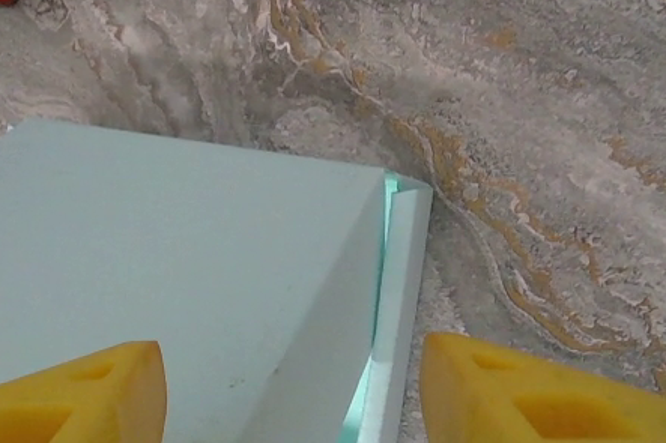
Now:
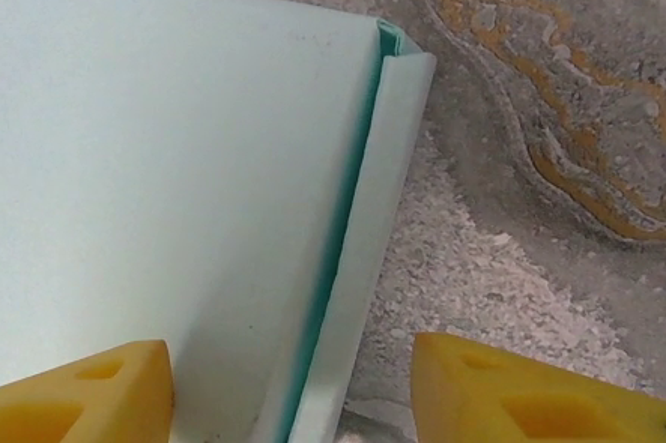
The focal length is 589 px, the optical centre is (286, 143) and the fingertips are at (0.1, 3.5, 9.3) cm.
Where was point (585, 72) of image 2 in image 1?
[539, 232]
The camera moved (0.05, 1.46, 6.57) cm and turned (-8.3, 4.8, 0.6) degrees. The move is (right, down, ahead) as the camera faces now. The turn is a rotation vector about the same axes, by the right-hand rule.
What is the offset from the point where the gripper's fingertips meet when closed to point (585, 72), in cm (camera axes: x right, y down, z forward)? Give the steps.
In image 1: (539, 232)
Lens distortion: small
Without the rotation = (539, 232) rotated by (8.3, -4.8, -0.6) degrees = (480, 142)
Shift in x = 480 - 585 = -105 px
Pixels from centre = 480 - 286 = 194 px
Depth = (focal length * move right - pixels from centre * move ahead) / shift = (589 * 0.05 - 194 * 6.57) / (-105) = (29.45 - 1274.58) / (-105) = -1245.13 / (-105) = 11.9 cm
Right of the camera = (x - centre x) * depth / focal length = (585 - 286) * 11.9 / 589 = 6.0 cm
Down from the camera = (y - centre y) * depth / focal length = (72 - 143) * 11.9 / 589 = -1.4 cm
From the fingertips = (right, down, depth) - fingertips = (6.0, -1.4, 11.9) - (0.1, 3.5, 9.3) = (5.9, -4.9, 2.6) cm
Between the fingers? no
